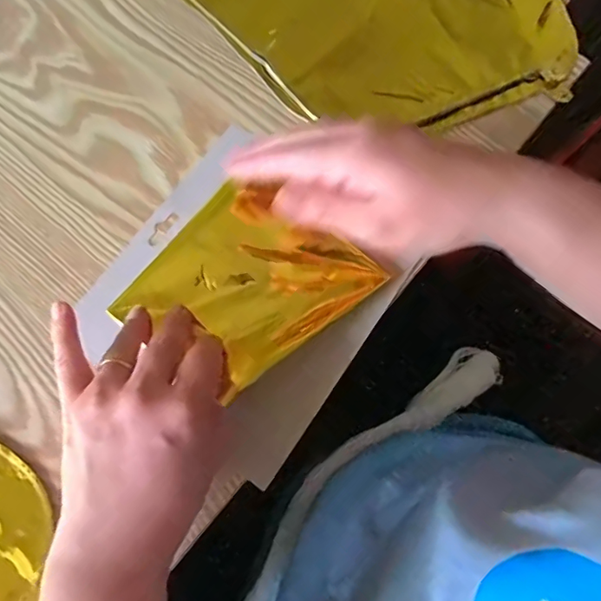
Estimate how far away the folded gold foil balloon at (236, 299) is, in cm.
32.6
